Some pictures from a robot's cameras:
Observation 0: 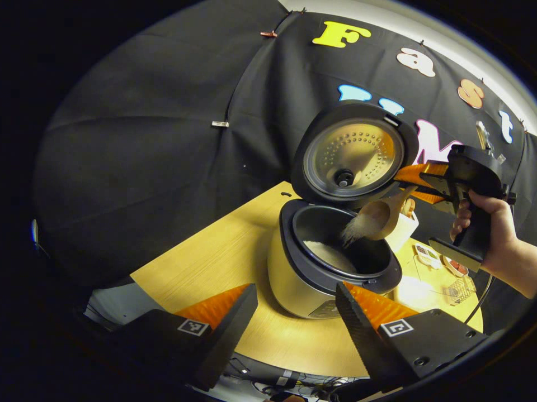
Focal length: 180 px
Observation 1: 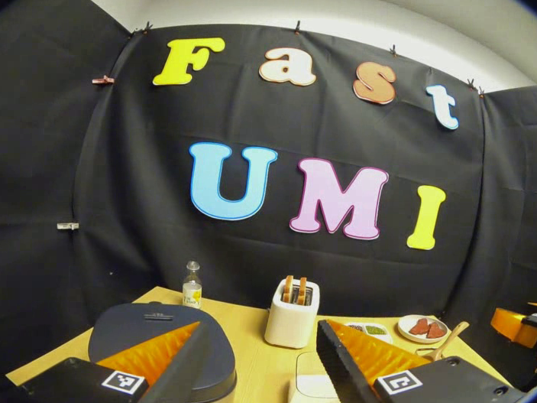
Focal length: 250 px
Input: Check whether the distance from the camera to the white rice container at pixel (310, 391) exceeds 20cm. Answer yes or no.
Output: yes
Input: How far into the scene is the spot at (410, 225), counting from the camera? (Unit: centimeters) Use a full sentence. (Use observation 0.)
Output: The picture puts the spot at (410, 225) at a depth of 44.8cm.
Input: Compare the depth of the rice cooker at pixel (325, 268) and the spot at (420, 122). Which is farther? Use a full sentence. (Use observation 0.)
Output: Seen from the camera, of the rice cooker at pixel (325, 268) and the spot at (420, 122) the further one is the spot at (420, 122).
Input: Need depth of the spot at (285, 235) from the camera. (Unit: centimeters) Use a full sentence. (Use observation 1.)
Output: Relative to the camera, the spot at (285, 235) sits at a depth of 86.1cm.
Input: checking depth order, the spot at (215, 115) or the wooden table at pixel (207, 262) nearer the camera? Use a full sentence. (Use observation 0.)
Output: Of the spot at (215, 115) and the wooden table at pixel (207, 262), the lower depth value goes to the wooden table at pixel (207, 262).
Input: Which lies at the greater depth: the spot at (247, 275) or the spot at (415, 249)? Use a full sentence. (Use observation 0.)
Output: Of the spot at (247, 275) and the spot at (415, 249), the more remote from the camera is the spot at (415, 249).
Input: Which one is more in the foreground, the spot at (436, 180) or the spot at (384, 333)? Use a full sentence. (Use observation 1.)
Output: Of the spot at (436, 180) and the spot at (384, 333), the lower depth value goes to the spot at (384, 333).
